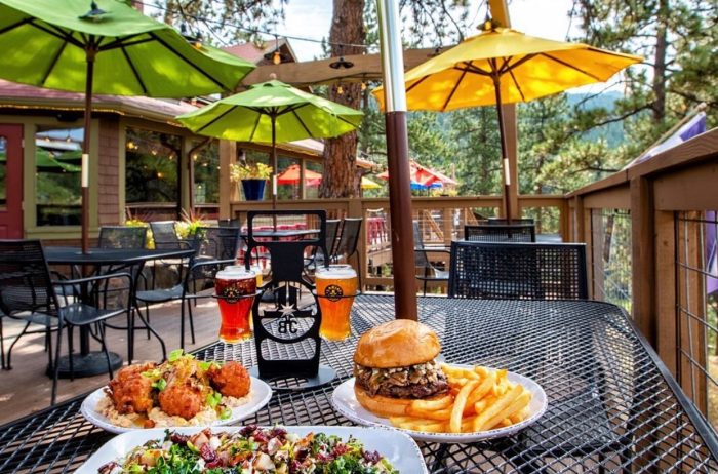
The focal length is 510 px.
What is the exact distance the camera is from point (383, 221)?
8969 mm

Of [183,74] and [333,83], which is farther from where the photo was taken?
[333,83]

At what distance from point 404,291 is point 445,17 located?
961cm

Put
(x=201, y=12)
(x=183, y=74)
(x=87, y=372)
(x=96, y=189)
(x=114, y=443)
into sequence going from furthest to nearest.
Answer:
(x=201, y=12) → (x=96, y=189) → (x=183, y=74) → (x=87, y=372) → (x=114, y=443)

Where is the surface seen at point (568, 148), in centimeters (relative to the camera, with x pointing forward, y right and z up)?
(1124, 467, 197)

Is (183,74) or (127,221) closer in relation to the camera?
(183,74)

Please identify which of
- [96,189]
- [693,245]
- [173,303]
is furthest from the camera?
[96,189]

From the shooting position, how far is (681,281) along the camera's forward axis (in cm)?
167

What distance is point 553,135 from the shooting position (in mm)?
10789

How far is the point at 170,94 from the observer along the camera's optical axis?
13.7 feet

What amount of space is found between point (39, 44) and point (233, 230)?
199 cm

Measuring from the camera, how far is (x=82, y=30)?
2574mm

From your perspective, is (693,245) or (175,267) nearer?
(693,245)

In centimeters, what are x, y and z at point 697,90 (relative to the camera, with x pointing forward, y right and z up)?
(880, 590, 255)

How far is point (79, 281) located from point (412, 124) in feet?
60.4

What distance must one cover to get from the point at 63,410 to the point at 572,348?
1056 mm

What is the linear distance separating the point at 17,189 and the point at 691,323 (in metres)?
8.89

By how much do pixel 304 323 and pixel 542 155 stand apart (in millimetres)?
11396

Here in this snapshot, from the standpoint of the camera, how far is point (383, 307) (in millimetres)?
1793

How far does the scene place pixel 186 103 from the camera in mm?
10594

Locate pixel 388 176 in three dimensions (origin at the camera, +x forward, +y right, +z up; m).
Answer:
(1.03, 0.06, 0.12)

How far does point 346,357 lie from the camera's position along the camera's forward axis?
1.20 metres

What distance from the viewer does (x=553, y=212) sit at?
17281mm
